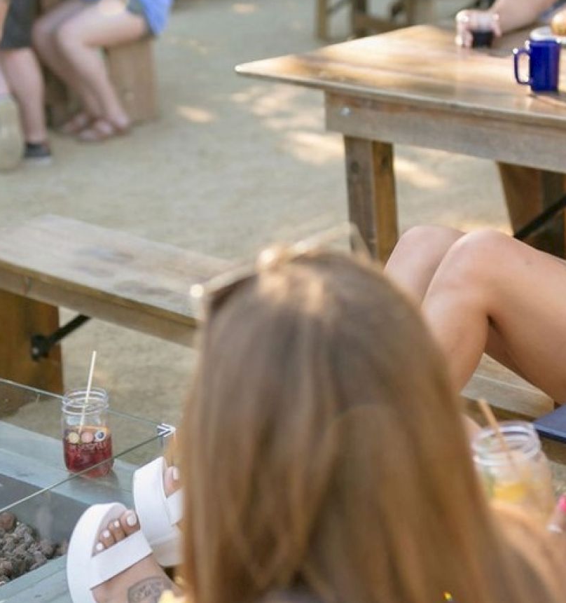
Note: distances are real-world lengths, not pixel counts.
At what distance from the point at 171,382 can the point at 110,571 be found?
6.27 ft

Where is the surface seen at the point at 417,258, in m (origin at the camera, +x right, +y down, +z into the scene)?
(0.27, -0.09, 2.86)

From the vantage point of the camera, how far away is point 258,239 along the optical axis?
5.47 m

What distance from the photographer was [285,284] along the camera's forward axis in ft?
4.21

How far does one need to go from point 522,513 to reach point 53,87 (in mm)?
6186

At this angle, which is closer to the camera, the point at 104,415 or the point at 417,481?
the point at 417,481

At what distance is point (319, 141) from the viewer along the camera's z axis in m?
6.92

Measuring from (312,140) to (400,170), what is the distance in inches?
31.9

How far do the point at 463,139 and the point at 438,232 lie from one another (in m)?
1.02

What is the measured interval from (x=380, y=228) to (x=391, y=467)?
3182 mm

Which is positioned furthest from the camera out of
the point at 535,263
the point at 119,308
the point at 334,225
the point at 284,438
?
the point at 334,225

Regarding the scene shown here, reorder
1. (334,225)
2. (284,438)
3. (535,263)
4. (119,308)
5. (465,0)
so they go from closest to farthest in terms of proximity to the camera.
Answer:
(284,438), (535,263), (119,308), (334,225), (465,0)

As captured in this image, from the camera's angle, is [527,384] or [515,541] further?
[527,384]

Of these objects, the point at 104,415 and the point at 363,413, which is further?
the point at 104,415

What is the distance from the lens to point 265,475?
125cm

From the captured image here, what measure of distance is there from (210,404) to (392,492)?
179 millimetres

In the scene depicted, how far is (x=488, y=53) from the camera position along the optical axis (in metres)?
4.28

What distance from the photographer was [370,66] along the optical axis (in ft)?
13.5

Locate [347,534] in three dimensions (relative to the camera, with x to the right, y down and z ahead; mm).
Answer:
(58, 207, 1263)

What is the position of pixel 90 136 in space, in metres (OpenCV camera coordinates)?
(-0.97, -0.83, 7.08)

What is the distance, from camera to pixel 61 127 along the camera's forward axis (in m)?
7.36

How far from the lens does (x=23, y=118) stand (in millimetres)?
6756

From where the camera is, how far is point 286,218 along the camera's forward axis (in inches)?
226
